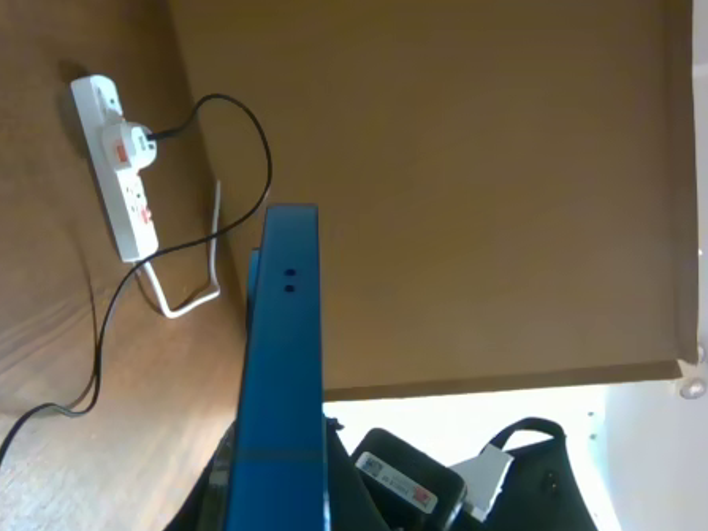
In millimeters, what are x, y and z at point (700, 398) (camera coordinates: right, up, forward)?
(1843, -715, 2967)

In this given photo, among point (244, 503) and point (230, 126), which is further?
point (230, 126)

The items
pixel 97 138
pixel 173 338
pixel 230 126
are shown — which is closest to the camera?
pixel 97 138

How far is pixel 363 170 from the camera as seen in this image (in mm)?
902

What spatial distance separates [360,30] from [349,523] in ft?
2.896

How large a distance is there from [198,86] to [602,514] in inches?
33.83

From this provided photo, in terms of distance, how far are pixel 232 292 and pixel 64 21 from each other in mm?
533

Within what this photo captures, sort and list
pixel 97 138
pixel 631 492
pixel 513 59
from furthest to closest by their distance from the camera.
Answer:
pixel 631 492
pixel 513 59
pixel 97 138

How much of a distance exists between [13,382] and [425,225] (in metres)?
0.693

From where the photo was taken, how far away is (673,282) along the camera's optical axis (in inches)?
36.66

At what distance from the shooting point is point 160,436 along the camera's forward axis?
0.589m

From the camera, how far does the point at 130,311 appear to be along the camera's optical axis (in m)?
0.563

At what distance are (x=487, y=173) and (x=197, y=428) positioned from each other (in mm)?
612

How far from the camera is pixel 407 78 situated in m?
0.856

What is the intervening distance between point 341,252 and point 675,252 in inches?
21.91

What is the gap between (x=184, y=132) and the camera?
0.827 metres

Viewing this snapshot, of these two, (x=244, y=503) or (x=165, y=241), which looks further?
(x=165, y=241)

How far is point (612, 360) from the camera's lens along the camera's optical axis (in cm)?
97.9

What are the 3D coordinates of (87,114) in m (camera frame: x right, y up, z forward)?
(-0.286, 0.162, 0.521)

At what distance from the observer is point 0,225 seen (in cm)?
38.3

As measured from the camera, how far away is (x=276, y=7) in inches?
33.19

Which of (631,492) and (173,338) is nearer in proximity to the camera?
(173,338)

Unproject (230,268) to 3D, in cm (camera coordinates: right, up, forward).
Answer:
(-23.5, -0.6, 95.2)
